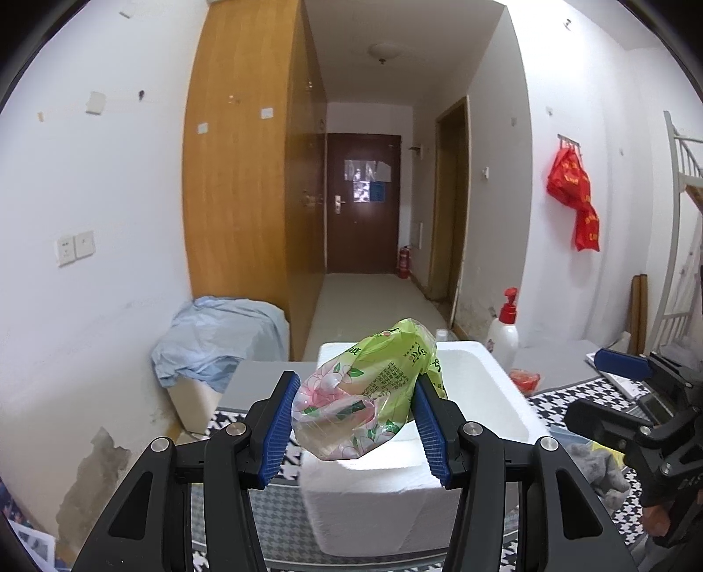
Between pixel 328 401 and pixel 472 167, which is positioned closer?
pixel 328 401

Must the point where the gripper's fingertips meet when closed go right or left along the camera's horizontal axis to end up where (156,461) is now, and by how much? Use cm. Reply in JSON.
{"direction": "left", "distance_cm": 6.0}

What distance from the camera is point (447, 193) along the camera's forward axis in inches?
98.46

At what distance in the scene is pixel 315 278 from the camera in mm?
2627

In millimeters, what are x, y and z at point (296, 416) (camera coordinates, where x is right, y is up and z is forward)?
(-23, -46, 104)

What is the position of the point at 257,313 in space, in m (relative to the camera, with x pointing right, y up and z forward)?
(-0.475, -0.035, 1.282)

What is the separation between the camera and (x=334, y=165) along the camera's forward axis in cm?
339.3

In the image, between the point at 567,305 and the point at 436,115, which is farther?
the point at 436,115

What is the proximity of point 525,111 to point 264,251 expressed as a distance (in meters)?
1.64

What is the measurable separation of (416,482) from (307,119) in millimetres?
2129

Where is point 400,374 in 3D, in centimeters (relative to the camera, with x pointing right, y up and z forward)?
(2.0, -2.9, 11.1)

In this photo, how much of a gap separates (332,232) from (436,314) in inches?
76.43

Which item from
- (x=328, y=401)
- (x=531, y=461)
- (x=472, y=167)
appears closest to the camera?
(x=531, y=461)

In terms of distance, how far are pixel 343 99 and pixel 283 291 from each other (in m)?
3.20

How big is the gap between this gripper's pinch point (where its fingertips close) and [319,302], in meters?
2.79

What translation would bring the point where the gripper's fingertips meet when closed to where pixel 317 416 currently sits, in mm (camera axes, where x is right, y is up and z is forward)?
(-14, -9, -30)

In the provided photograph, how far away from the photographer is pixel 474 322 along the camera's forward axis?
1.89 metres

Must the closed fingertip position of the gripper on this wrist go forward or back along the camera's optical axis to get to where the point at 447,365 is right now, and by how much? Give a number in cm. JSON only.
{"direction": "forward", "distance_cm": 14.6}

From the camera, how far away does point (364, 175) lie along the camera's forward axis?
345.4 cm

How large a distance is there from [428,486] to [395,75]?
3.33m

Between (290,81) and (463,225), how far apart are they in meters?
1.70

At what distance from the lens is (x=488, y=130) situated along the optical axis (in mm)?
1394

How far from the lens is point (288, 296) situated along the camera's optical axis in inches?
55.55

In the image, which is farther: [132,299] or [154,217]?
[154,217]

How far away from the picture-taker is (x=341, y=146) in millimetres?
3290

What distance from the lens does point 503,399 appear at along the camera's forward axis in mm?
198

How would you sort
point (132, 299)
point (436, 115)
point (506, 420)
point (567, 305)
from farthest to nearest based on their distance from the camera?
point (436, 115)
point (567, 305)
point (132, 299)
point (506, 420)
